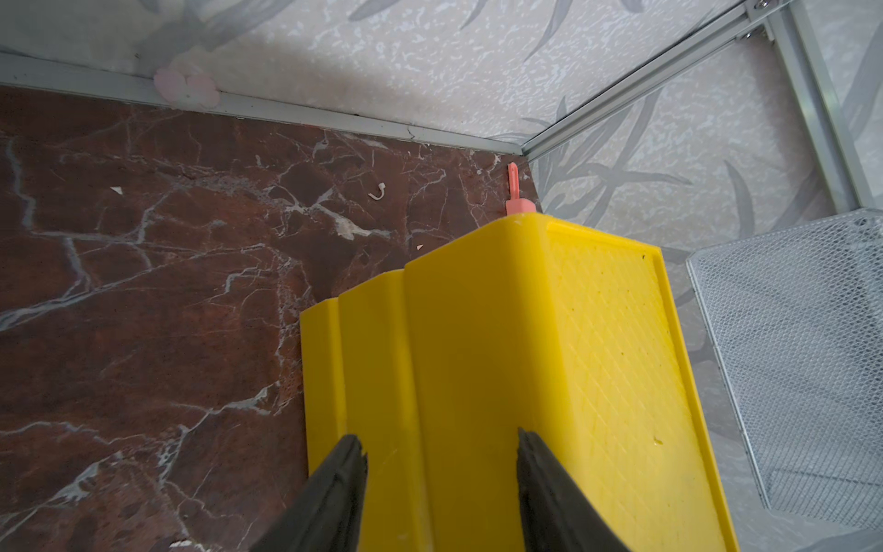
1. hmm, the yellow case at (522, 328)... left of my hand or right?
right
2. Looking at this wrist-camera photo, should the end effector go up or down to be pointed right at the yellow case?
up
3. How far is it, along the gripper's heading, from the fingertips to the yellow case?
2.1 cm
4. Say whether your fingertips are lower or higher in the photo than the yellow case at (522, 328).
lower
